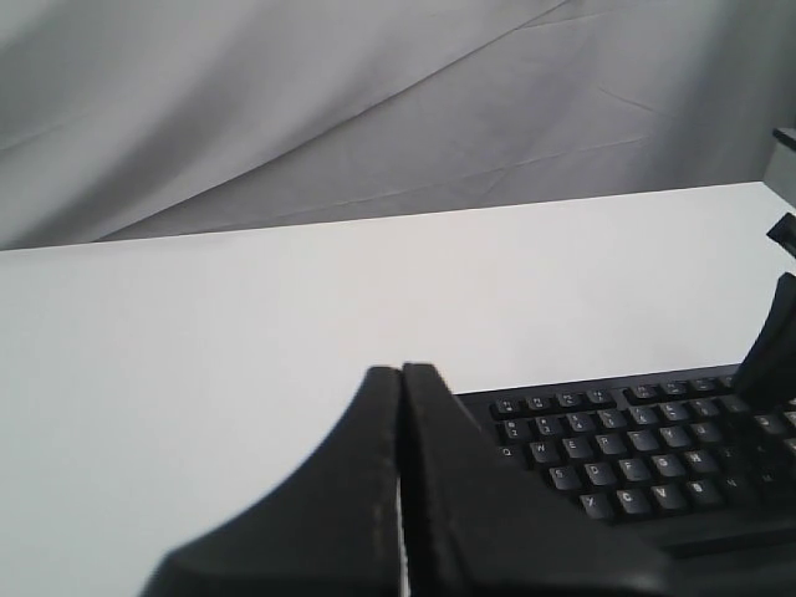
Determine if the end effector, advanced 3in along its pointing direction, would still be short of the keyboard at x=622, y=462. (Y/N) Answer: Y.
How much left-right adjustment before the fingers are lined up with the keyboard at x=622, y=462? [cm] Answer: Something like 12cm to the right.
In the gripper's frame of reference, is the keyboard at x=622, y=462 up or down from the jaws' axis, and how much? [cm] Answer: It's 14cm down.
